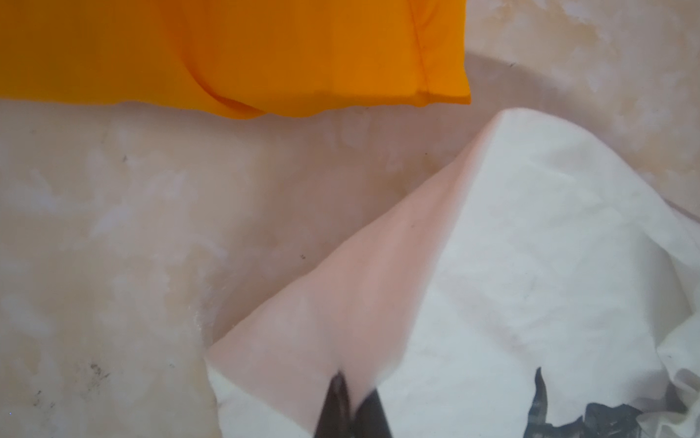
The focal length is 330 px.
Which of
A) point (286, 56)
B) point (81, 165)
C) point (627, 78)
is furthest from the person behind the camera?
point (627, 78)

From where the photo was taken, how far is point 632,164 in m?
0.18

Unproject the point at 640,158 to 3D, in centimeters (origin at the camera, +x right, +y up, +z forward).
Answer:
(16.4, 3.2, 18.3)

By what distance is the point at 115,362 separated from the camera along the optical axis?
175 mm

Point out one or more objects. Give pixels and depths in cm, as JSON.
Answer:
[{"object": "cloth", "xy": [528, 270], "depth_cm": 19.1}, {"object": "orange shorts", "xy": [197, 5], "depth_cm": 10.4}]

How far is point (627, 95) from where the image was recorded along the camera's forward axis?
0.561ft

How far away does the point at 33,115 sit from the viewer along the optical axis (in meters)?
0.14

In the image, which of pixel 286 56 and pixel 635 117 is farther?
pixel 635 117

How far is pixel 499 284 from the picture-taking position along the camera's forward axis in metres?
0.19

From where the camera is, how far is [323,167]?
0.526 feet

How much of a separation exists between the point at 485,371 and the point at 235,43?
21.4 cm

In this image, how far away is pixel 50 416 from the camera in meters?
0.18

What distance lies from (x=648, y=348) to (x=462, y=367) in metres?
0.13

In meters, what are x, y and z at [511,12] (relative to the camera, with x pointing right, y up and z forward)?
(0.076, 0.091, 0.151)

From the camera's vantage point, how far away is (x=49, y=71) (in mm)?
105

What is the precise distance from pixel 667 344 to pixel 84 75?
0.34m

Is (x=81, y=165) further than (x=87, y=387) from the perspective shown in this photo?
No

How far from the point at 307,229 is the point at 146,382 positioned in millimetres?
117
